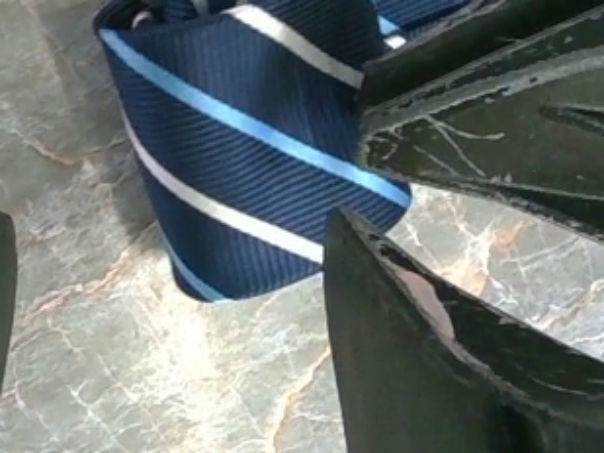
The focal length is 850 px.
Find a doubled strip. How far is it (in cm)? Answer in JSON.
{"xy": [149, 71], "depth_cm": 15.5}
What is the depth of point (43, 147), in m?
0.182
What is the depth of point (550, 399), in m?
0.070
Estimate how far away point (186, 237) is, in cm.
16.9
